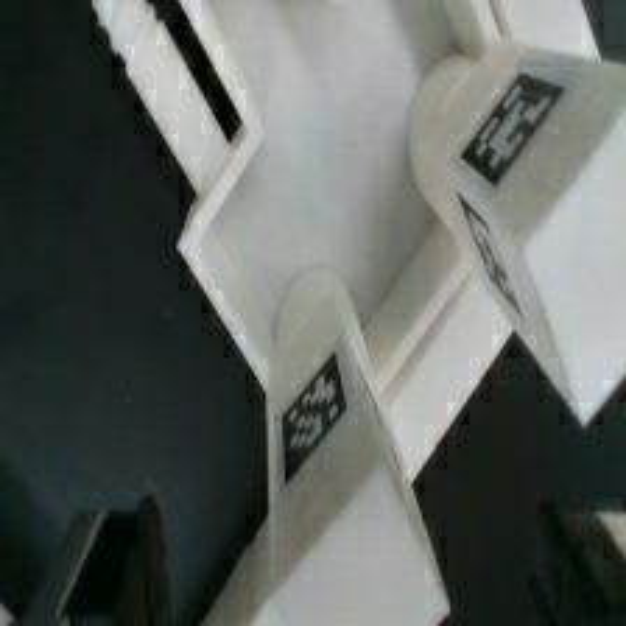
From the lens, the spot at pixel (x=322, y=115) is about 0.164 m away.
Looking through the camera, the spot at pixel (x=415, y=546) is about 0.100 m away.
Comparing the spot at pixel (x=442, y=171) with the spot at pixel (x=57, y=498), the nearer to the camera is the spot at pixel (x=442, y=171).
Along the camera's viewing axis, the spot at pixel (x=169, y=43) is 0.139 m out.
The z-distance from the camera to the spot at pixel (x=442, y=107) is 0.144 m.
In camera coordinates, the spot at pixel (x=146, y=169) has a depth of 0.161 m.
